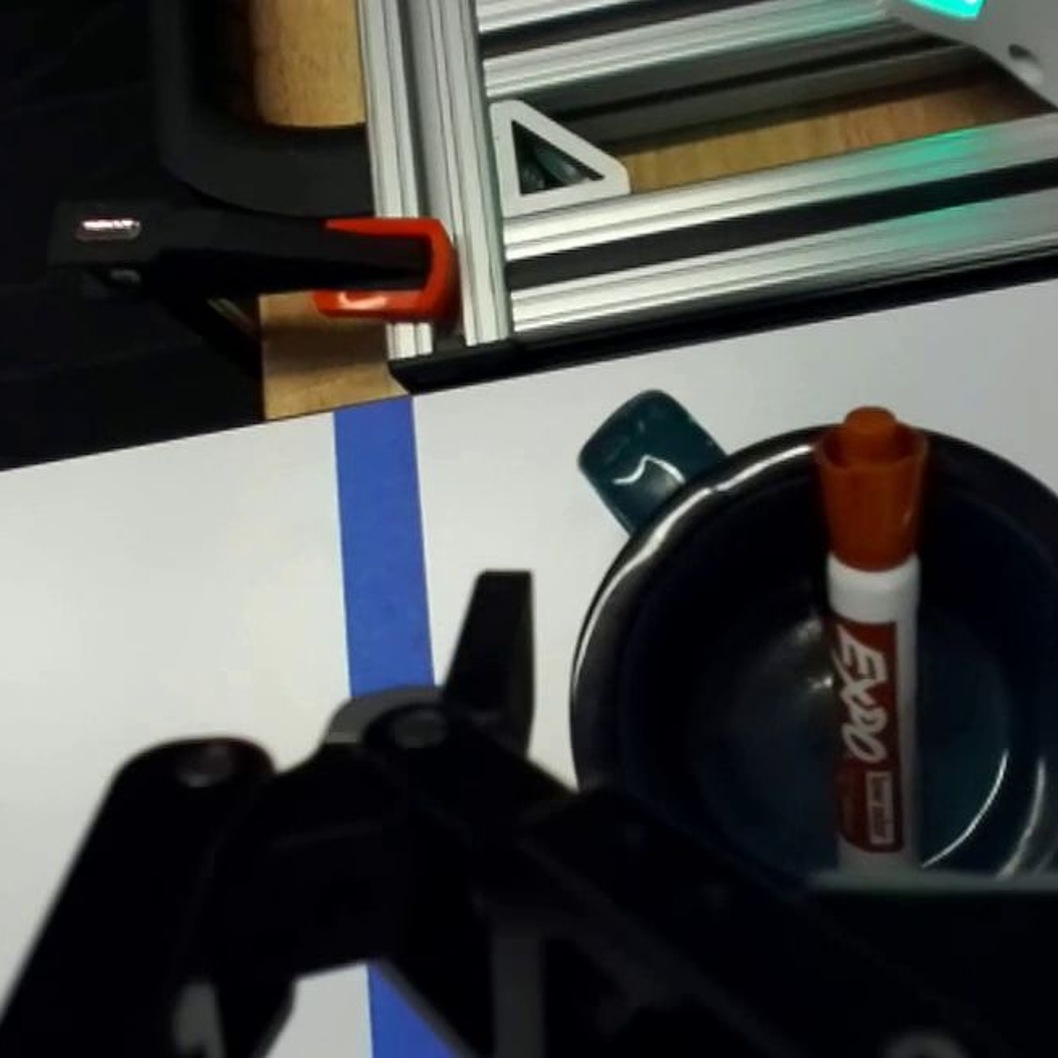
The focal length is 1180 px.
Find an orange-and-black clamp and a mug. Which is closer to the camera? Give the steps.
Orange-and-black clamp: at (152, 249), depth ≈ 31.6 cm
Mug: at (703, 705), depth ≈ 27.2 cm
Compare the depths: 27.2 < 31.6
Closer: mug
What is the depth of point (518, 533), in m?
0.320
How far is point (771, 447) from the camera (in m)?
0.221
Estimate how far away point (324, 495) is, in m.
0.332
